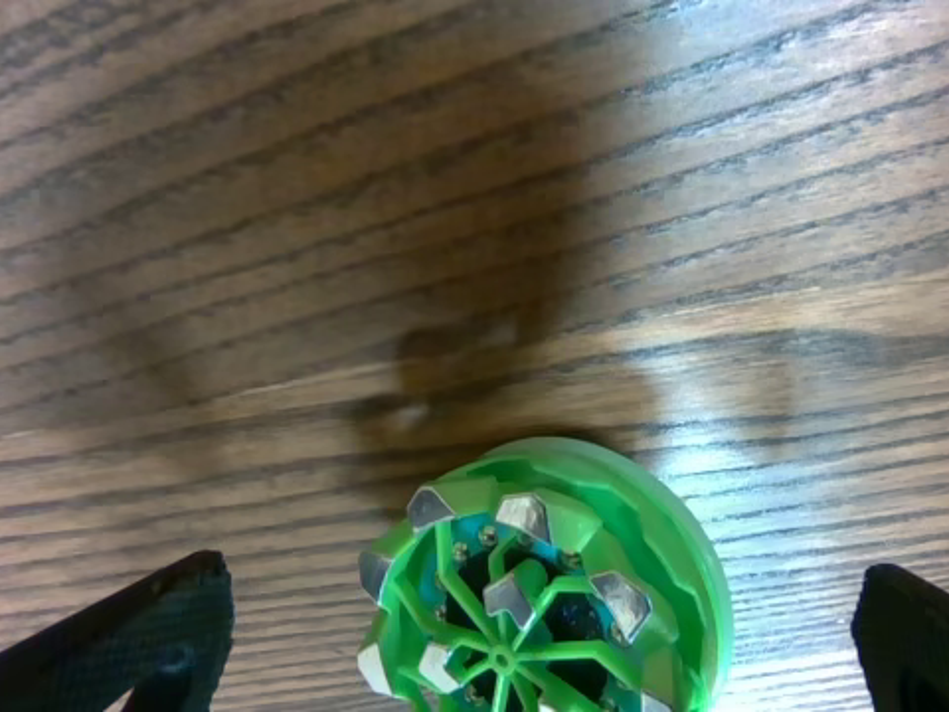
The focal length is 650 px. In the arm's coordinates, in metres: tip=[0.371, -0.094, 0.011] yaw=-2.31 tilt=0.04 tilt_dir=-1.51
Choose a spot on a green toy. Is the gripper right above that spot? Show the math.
Green toy: pixel (542, 582)
Where the gripper would land: (542, 585)
Gap right in the image ≈ 0.000 m
Gap up in the image ≈ 0.008 m
Image right, in the arm's axes = (cos(yaw), sin(yaw)) = (cos(-2.31), sin(-2.31)) = (-0.674, -0.739)
Image up, in the arm's axes = (-sin(yaw), cos(yaw)) = (0.739, -0.674)
Move = gap right × image right + gap up × image up = 0.000 × (-0.674, -0.739) + 0.008 × (0.739, -0.674) = (0.006, -0.005) m
New position = tip + move = (0.371, -0.094) + (0.006, -0.005) = (0.377, -0.099) m
Length of the move = √(0.006² + (-0.005)²) = 0.008 m
Lined up (within 0.02 m)? 0.008 < 0.02, so yes
